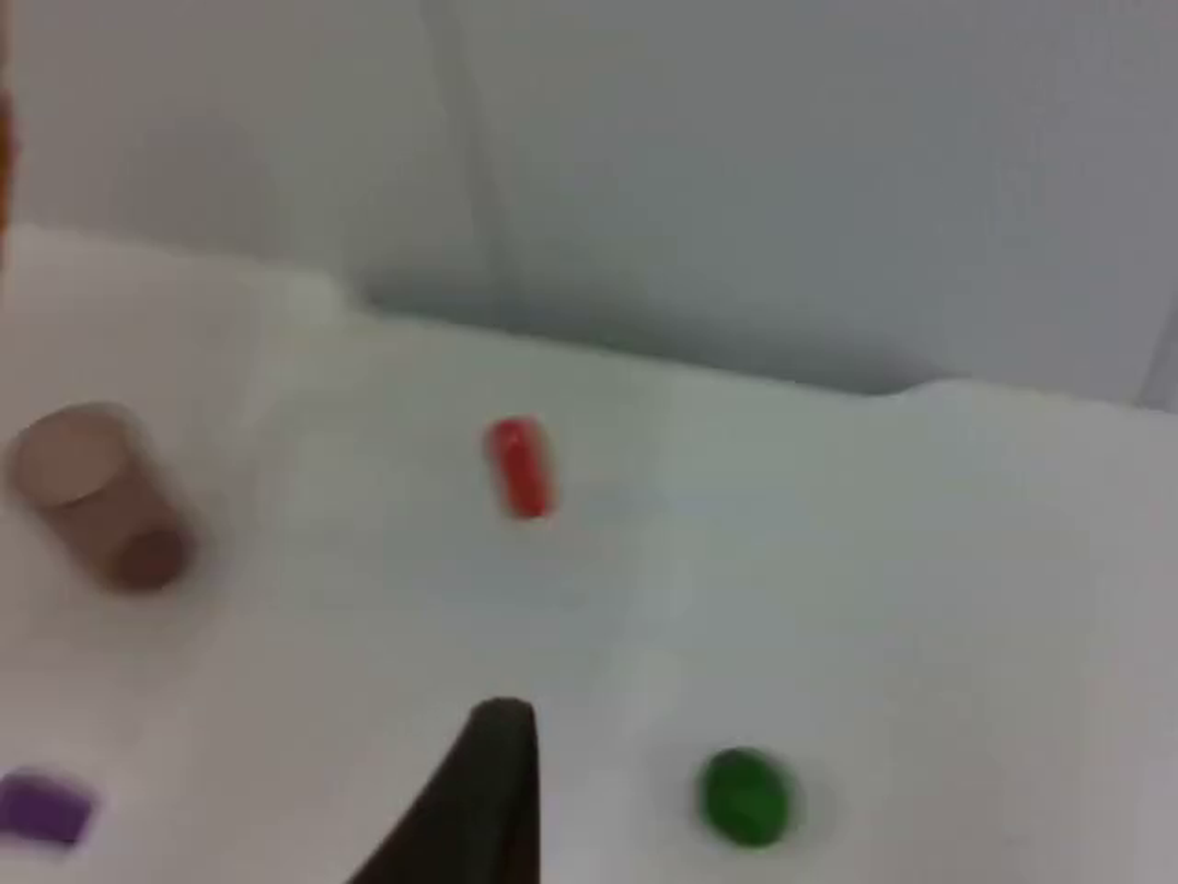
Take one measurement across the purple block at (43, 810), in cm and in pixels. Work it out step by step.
Real size ≈ 3.1 cm
Edge pixels: (37, 842), (51, 777)
Size in pixels = √((51 - 37)² + (842 - 777)²) = 66 px
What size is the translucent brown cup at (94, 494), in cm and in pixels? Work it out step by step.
Real size ≈ 10.6 cm
Edge pixels: (50, 415), (146, 589)
Size in pixels = √((146 - 50)² + (589 - 415)²) = 199 px
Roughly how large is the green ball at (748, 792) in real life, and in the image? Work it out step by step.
Real size ≈ 4.1 cm
Edge pixels: (748, 748), (748, 846)
Size in pixels = 846 - 748 = 98 px
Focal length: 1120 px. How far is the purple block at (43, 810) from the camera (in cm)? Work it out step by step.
Depth = focal length · real size / size in pixels = 1120 · 3.1 / 66 = 52.6 cm
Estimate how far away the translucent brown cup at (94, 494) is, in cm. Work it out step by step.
Depth = focal length · real size / size in pixels = 1120 · 10.6 / 199 = 59.7 cm
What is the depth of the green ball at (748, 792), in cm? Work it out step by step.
Depth = focal length · real size / size in pixels = 1120 · 4.1 / 98 = 46.9 cm
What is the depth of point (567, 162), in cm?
63.6
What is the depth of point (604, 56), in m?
0.572
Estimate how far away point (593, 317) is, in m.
0.732
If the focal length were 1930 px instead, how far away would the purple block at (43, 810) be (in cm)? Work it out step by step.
Depth = focal length · real size / size in pixels = 1930 · 3.1 / 66 = 90.7 cm
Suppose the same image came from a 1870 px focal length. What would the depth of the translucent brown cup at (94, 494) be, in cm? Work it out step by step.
Depth = focal length · real size / size in pixels = 1870 · 10.6 / 199 = 99.6 cm
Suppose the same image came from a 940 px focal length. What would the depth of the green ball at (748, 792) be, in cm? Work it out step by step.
Depth = focal length · real size / size in pixels = 940 · 4.1 / 98 = 39.3 cm
